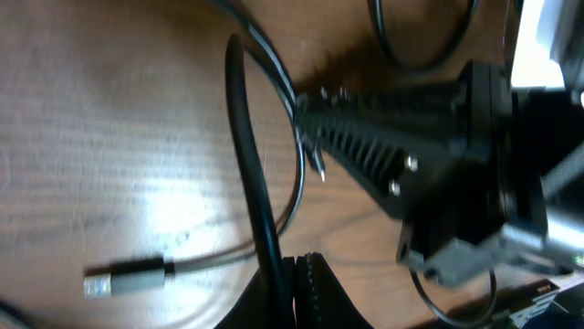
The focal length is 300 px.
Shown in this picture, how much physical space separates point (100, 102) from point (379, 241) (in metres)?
0.23

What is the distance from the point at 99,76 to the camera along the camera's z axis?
12.3 centimetres

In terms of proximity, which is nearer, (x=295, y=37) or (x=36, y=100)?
(x=36, y=100)

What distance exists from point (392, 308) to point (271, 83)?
0.967 feet

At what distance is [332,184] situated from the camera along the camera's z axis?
207 mm

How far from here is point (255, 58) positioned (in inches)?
5.74

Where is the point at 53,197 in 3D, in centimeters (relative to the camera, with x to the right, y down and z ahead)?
(-11.1, 1.5, 13.5)

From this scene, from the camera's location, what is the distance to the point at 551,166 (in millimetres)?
107

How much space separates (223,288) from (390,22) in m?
0.20

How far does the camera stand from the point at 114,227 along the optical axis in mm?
154

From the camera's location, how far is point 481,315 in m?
0.46

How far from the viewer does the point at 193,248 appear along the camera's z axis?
18.1 cm

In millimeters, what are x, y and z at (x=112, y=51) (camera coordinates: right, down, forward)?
(-75, -47, 121)

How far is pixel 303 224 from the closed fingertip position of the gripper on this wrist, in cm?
11.7

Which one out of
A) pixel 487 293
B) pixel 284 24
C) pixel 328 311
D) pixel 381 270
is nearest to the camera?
pixel 328 311

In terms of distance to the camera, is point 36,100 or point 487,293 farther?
point 487,293

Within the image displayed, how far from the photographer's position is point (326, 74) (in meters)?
0.17

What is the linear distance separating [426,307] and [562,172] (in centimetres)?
32.4

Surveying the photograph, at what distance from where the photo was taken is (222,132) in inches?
6.16

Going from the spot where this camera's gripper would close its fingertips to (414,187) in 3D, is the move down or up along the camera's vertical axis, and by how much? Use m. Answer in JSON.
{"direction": "up", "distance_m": 0.023}

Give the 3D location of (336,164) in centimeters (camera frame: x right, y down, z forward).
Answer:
(2.9, 0.0, 20.1)

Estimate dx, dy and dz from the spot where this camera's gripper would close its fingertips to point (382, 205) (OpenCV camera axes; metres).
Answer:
(0.048, -0.013, 0.060)

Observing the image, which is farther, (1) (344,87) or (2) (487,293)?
(2) (487,293)

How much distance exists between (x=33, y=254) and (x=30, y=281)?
17 millimetres

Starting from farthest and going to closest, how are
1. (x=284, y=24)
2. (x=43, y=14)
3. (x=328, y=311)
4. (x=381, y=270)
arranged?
(x=381, y=270), (x=284, y=24), (x=43, y=14), (x=328, y=311)

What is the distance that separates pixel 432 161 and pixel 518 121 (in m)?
0.04

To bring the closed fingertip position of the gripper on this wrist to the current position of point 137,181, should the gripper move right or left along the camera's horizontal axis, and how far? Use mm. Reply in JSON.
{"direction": "left", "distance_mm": 78}
